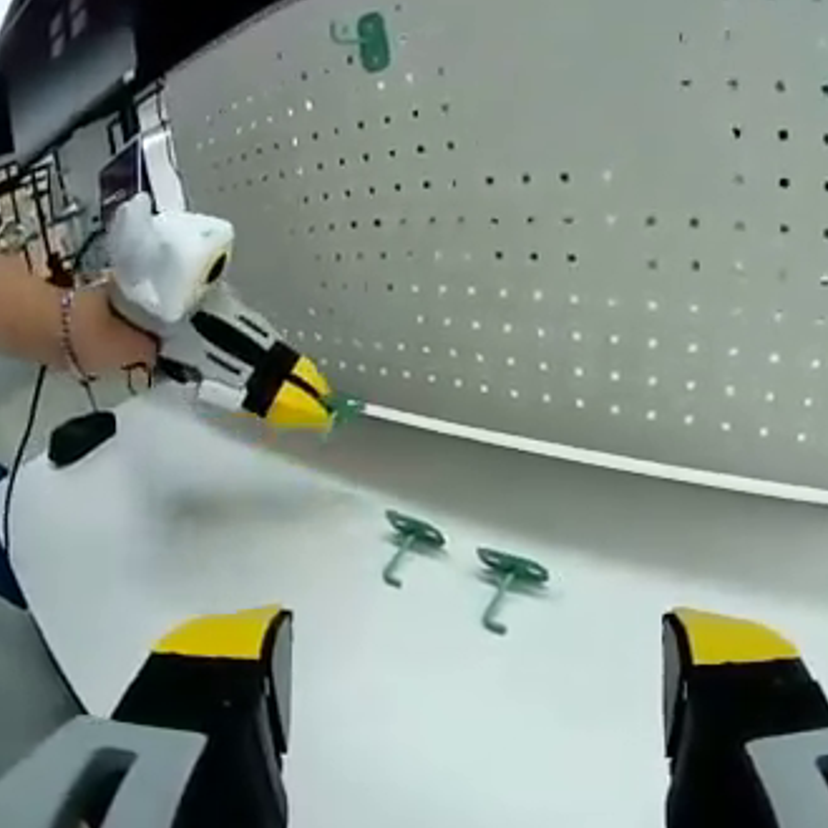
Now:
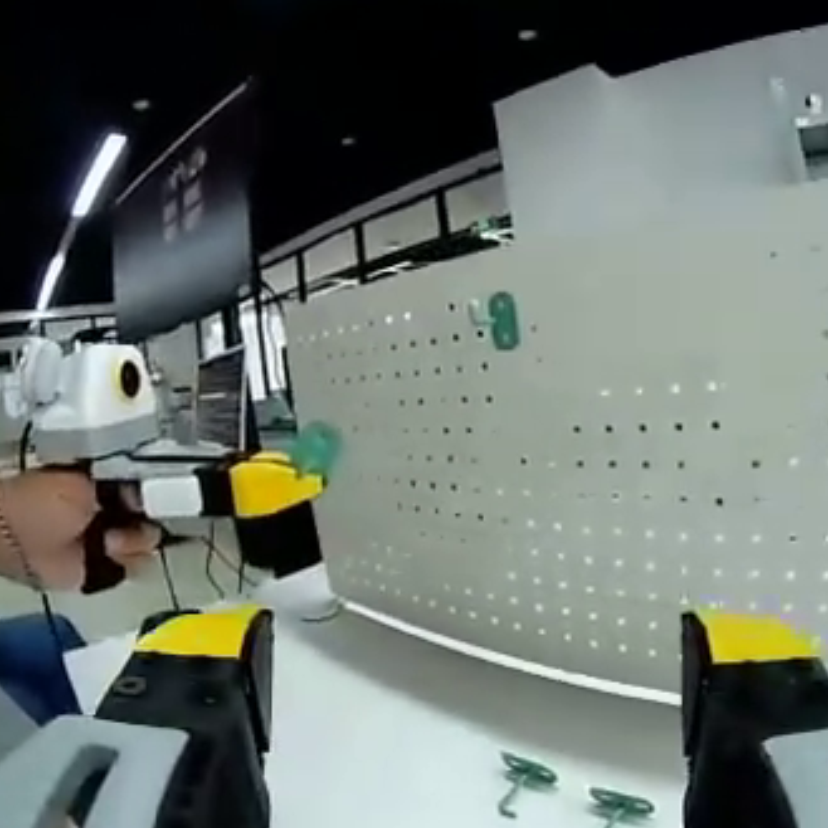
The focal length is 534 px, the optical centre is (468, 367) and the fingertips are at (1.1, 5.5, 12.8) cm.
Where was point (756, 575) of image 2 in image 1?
[654, 344]
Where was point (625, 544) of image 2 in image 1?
[511, 304]
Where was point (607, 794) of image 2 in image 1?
[495, 555]
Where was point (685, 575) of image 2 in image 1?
[578, 341]
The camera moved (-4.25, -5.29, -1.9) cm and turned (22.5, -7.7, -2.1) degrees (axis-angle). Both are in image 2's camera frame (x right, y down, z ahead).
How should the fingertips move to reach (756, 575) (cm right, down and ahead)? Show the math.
Match in image 1: (654, 344)
Lens distortion: too large to triangulate
Depth ≈ 30.0 cm
Right of the camera ≈ 19.3 cm
Down from the camera ≈ 13.9 cm
Offset = (right, down, depth) - fingertips = (19.3, 13.9, 30.0) - (1.1, 5.5, 12.8) = (18.2, 8.4, 17.2) cm
Between the fingers? no
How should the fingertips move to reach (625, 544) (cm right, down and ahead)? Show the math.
Match in image 1: (511, 304)
Lens distortion: too large to triangulate
Depth ≈ 36.2 cm
Right of the camera ≈ 11.5 cm
Down from the camera ≈ 12.9 cm
Offset = (right, down, depth) - fingertips = (11.5, 12.9, 36.2) - (1.1, 5.5, 12.8) = (10.4, 7.4, 23.4) cm
Between the fingers? no
